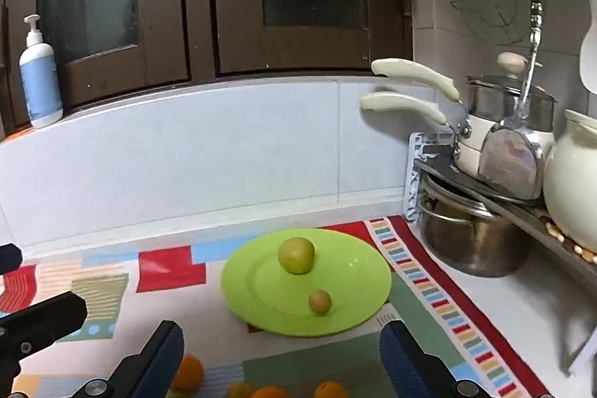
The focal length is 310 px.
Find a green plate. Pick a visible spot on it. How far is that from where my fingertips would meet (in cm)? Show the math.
Where the fingertips would meet: pixel (284, 323), depth ≈ 12.9 cm
Green plate: pixel (264, 295), depth ≈ 38.7 cm
Forward = object depth − fingertip depth = 38.7 − 12.9 = 25.8 cm
Right of the fingertips ≈ -2.3 cm
Down from the fingertips ≈ 3.6 cm
Straight-line distance = √(forward² + right² + down²) = √(25.8² + (-2.3)² + 3.6²) = 26.2 cm
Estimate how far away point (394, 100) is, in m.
0.40
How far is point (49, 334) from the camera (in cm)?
9.6
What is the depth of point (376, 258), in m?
0.42
